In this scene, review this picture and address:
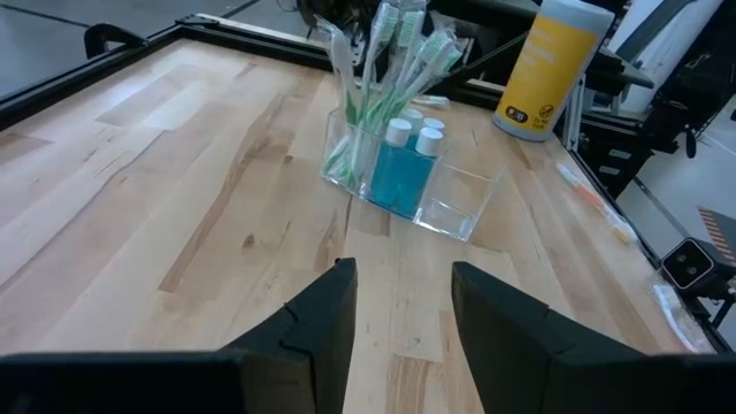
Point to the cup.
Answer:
[460,201]

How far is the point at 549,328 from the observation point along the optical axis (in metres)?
0.067

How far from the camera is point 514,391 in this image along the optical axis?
0.070 metres

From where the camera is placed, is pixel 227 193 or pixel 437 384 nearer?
pixel 437 384

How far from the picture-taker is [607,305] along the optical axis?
1.037 ft

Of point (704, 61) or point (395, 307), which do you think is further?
point (704, 61)

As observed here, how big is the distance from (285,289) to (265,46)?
1.545ft

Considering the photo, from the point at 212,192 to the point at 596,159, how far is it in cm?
86.7

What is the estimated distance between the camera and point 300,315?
72 mm

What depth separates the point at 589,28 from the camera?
1.656 ft

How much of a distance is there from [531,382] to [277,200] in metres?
0.285

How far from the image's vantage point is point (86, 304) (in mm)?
229

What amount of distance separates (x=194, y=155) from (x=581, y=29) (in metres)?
0.519

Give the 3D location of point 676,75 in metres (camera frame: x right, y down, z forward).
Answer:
(0.641, -0.284, 0.773)

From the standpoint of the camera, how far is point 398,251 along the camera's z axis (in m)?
0.311

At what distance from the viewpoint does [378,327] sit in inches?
10.19

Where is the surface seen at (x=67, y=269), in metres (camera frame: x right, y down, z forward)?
(-0.200, 0.039, 0.242)
